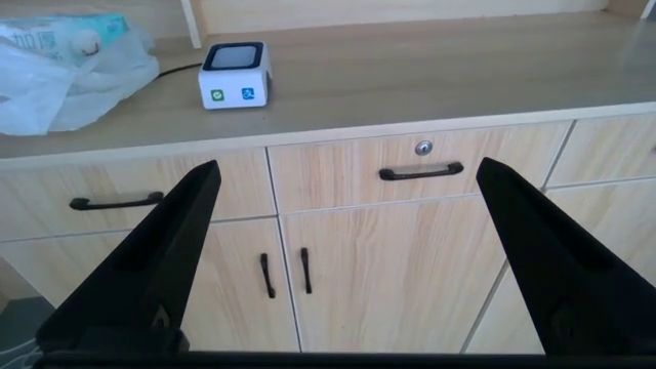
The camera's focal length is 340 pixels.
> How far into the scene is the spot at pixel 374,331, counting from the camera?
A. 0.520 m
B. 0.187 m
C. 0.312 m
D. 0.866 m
D. 0.866 m
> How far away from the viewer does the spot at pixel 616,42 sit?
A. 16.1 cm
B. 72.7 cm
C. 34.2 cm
B. 72.7 cm
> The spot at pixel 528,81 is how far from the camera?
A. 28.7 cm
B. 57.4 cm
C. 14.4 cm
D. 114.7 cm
B. 57.4 cm
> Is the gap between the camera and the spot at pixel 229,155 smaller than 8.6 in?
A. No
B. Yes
A. No
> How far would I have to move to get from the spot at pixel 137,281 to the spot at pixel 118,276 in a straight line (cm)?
0.5 cm
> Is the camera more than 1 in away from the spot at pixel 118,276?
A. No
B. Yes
B. Yes
